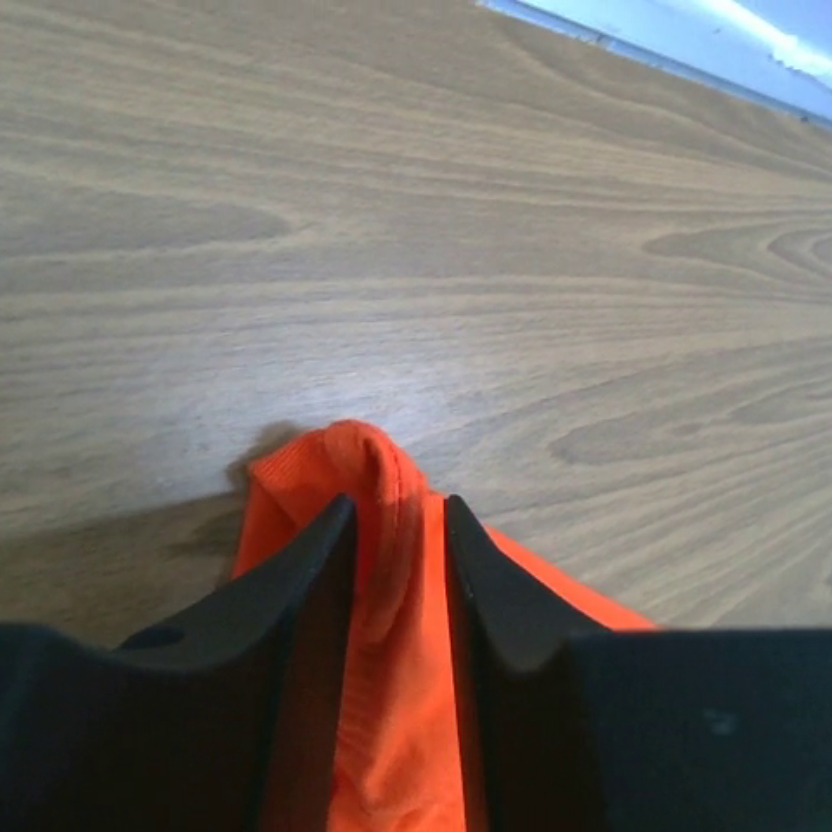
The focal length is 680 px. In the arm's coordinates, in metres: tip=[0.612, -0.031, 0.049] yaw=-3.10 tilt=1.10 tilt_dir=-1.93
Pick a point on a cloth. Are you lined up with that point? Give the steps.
Cloth: pixel (397, 770)
Spot straight below the gripper: (398, 499)
Offset right in the image ≈ 0.003 m
Offset up in the image ≈ -0.060 m
Image right, in the arm's axes = (cos(yaw), sin(yaw)) = (cos(-3.10), sin(-3.10)) = (-0.999, -0.042)
Image up, in the arm's axes = (-sin(yaw), cos(yaw)) = (0.042, -0.999)
Move = offset right * image right + offset up * image up = 0.003 * (-0.999, -0.042) + (-0.060) * (0.042, -0.999) = (-0.006, 0.060) m
Goal = tip + move = (0.612, -0.031) + (-0.006, 0.060) = (0.606, 0.029) m
Length of the move = sqrt((-0.006)^2 + 0.060^2) = 0.060 m
Lined up (within 0.02 m)? 0.060 >= 0.02, so no
